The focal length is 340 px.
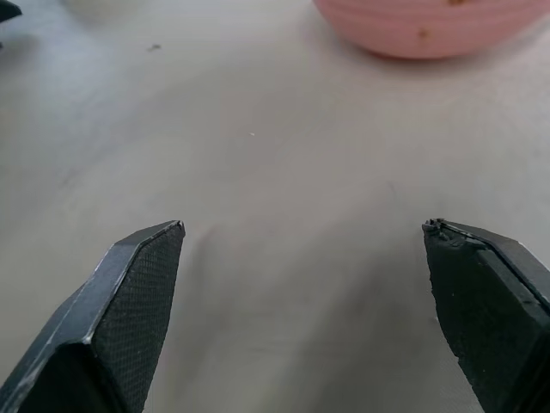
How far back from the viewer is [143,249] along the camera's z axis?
0.243ft

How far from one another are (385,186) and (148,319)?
3.52 inches

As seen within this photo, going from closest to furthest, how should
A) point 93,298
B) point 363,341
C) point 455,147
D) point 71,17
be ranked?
1. point 93,298
2. point 363,341
3. point 455,147
4. point 71,17

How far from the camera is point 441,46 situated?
0.14 m

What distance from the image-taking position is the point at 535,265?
0.213ft

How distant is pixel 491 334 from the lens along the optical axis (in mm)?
67

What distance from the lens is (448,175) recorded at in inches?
4.77

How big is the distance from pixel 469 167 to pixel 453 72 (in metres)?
0.06

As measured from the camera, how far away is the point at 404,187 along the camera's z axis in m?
0.12

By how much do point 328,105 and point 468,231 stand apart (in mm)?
92

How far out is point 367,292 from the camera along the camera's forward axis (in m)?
0.10

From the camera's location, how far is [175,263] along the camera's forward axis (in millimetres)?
93

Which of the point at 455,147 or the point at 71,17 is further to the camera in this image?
the point at 71,17

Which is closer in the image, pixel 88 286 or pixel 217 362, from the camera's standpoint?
pixel 88 286

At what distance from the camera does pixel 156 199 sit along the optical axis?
13.5cm

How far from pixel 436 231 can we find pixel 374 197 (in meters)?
0.03

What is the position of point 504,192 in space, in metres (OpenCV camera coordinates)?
(0.079, -0.005, 0.114)

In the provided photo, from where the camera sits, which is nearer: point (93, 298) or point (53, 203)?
point (93, 298)

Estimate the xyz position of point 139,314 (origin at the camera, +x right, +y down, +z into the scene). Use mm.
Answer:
(-27, 22, 70)

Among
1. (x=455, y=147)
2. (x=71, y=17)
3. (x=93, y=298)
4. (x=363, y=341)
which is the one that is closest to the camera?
(x=93, y=298)

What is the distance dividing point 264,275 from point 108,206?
0.07 meters

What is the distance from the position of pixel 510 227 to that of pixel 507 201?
10 mm

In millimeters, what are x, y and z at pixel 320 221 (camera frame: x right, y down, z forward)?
(17, 5, 118)
